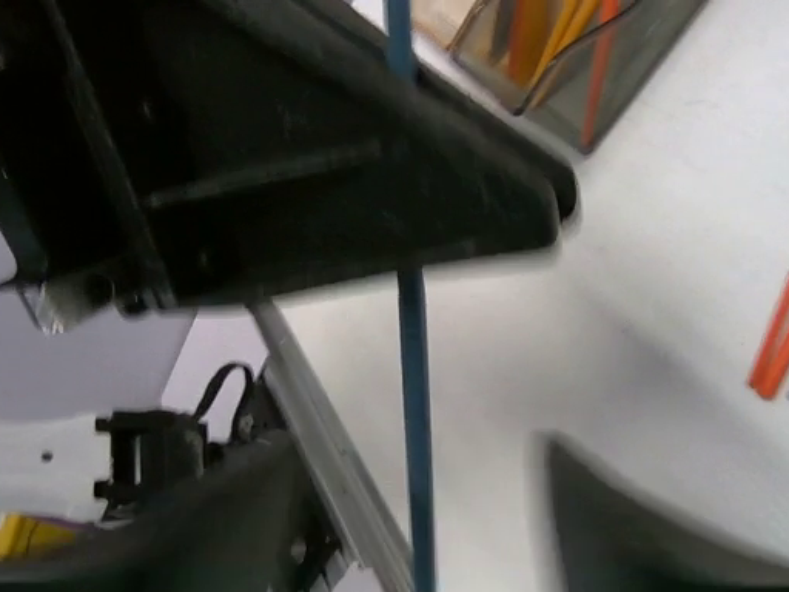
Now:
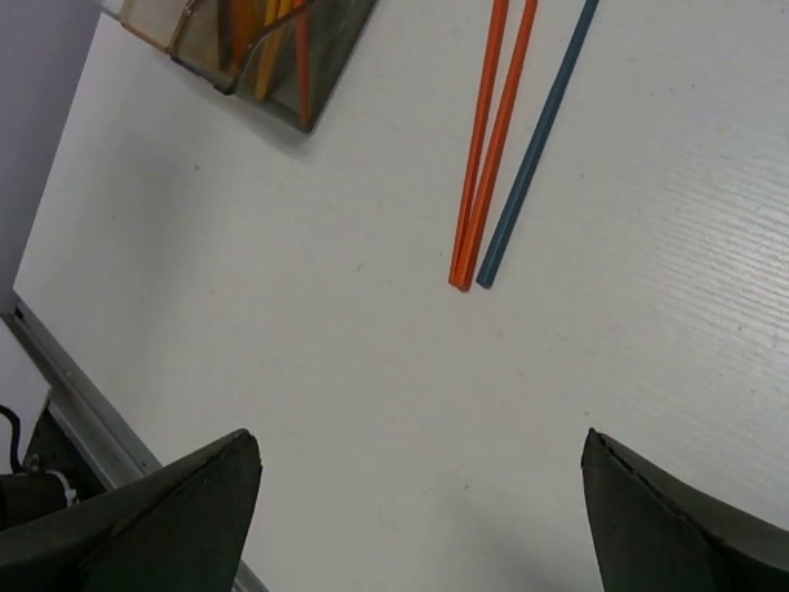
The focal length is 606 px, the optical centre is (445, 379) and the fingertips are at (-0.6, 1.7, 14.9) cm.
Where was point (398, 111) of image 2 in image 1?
[711, 149]
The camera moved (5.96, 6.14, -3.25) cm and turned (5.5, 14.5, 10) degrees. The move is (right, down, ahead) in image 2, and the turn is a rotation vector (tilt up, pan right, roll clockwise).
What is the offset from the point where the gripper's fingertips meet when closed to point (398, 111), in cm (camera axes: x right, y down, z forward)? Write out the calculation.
In image 1: (711, 149)
Lens distortion: small
Without the rotation = (711, 149) rotated by (-5.5, -14.5, -10) degrees = (504, 200)
Disparity in x = 504 − 398 = 106 px
Pixels from centre = 504 − 445 = 59 px
Depth = (focal length × move right − pixels from centre × move ahead) / disparity = (606 × 5.96 − 59 × (-3.25)) / 106 = (3611.76 − (-191.75)) / 106 = 3803.51 / 106 = 35.9 cm
Right of the camera = (x − centre x) × depth / focal length = (398 − 445) × 35.9 / 606 = -2.8 cm
Down from the camera = (y − centre y) × depth / focal length = (111 − 379) × 35.9 / 606 = -15.9 cm
From the fingertips = (right, down, depth) − fingertips = (-2.8, -15.9, 35.9) − (-0.6, 1.7, 14.9) = (-2.2, -17.6, 21.0) cm
Between the fingers? no
